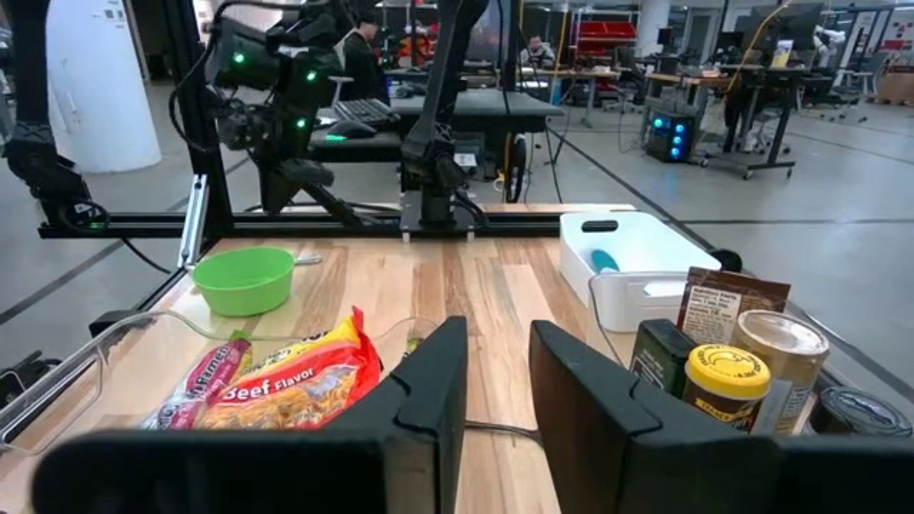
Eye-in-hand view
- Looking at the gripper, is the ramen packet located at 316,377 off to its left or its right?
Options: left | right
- left
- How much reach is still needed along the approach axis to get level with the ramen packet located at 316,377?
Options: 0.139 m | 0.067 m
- 0.139 m
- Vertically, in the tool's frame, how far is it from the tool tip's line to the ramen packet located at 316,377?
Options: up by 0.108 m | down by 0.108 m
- down by 0.108 m
